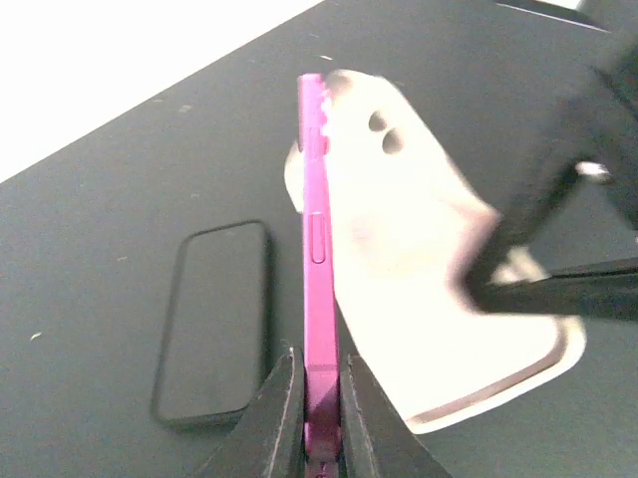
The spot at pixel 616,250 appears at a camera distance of 23.6 centimeters.
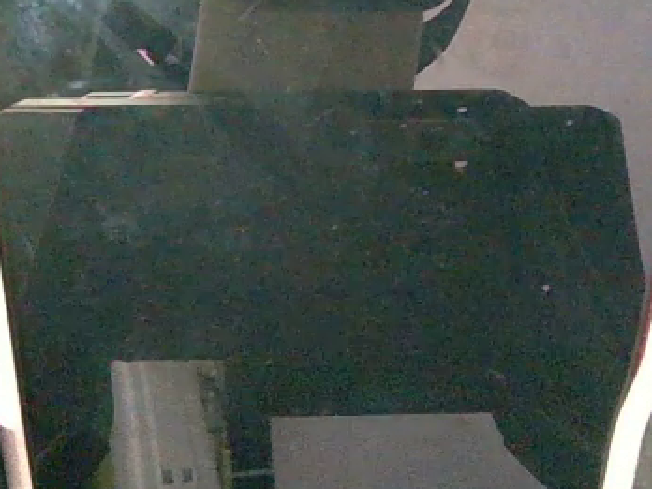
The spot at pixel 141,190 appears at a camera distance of 7.8 centimeters.
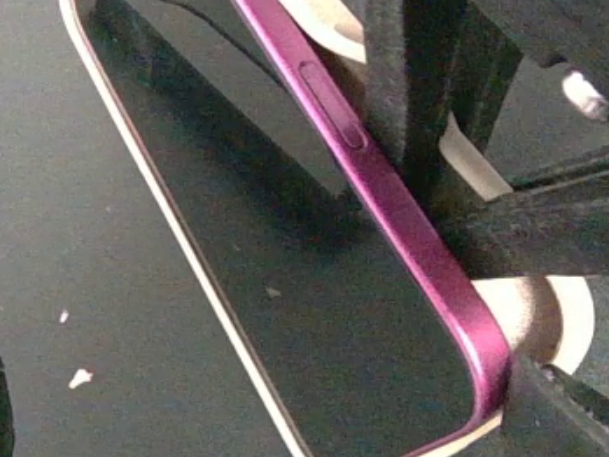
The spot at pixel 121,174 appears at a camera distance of 19.6 centimeters.
